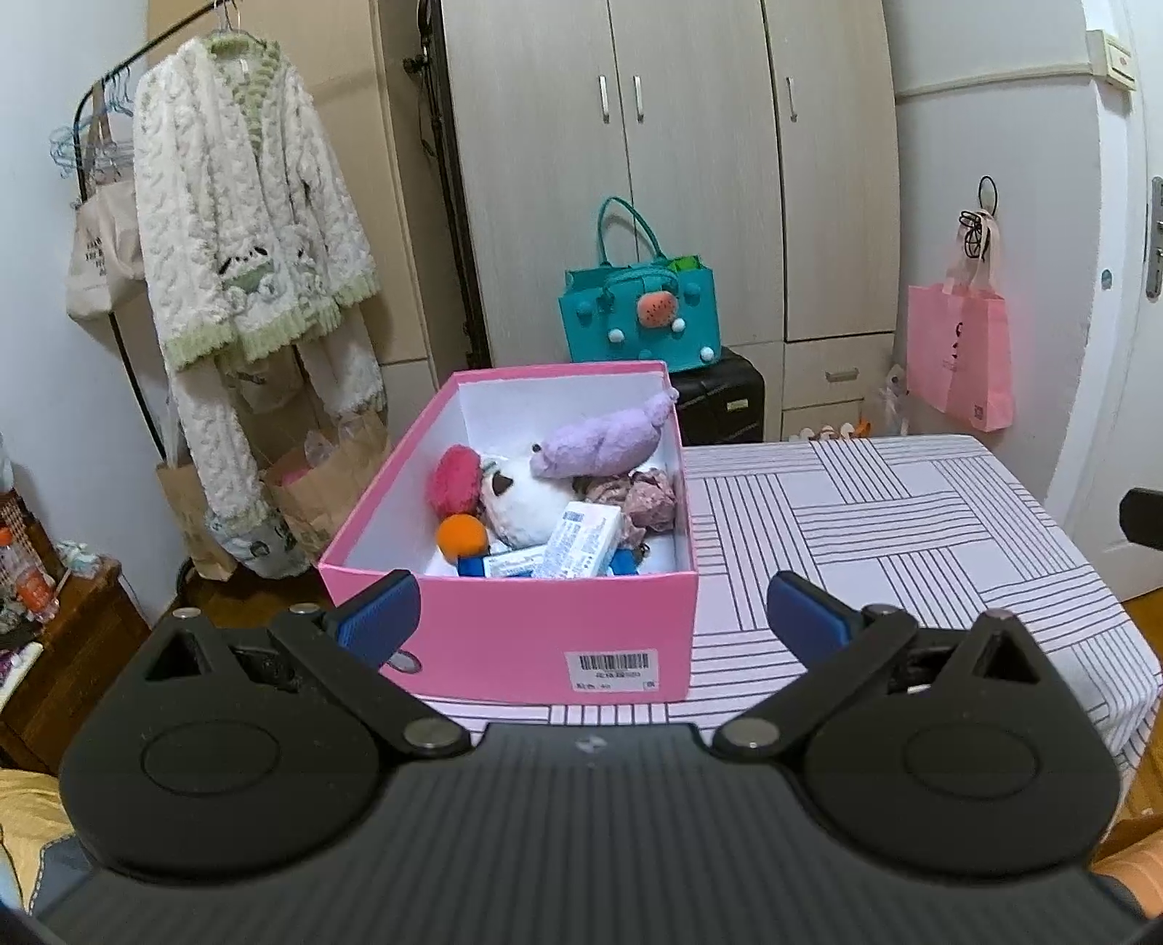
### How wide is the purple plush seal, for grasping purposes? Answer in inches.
1.9 in.

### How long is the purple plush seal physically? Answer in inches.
4.2 in.

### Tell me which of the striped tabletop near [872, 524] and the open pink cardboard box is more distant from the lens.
The striped tabletop.

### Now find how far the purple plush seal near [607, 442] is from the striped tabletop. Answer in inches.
9.6 in.

